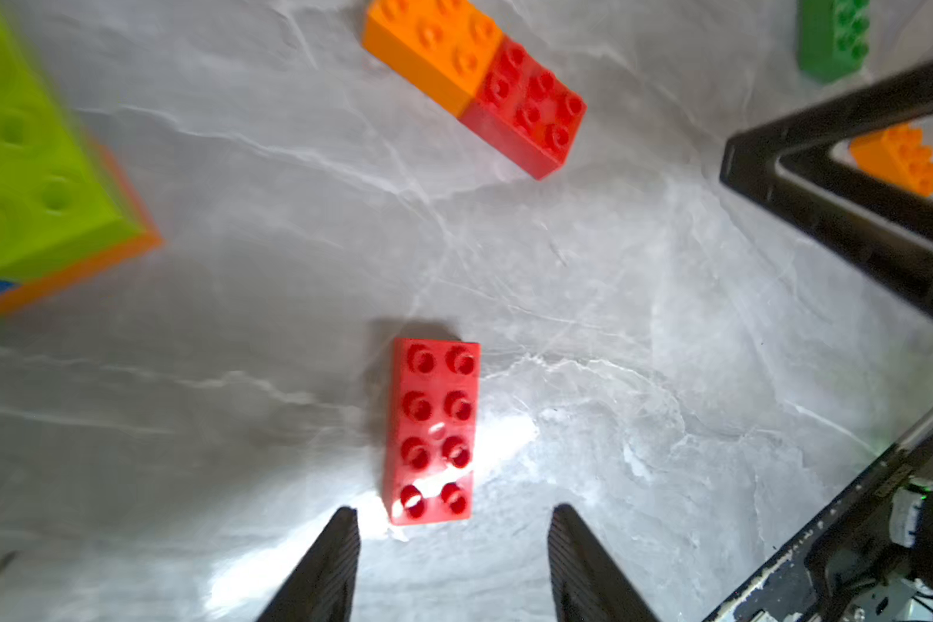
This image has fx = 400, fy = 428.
Is the loose red brick at pixel [431, 430] less than 10 cm from where the fingers end? (Y/N)
Y
How do I reposition the tool tip sideways and up or down so it's aimed at the orange brick at pixel [896, 158] in centimetres? Round it. Positive means right and up.
(+31, +5)
Estimate depth: the orange brick at pixel [896, 158]. (in centimetres) Round it.
27
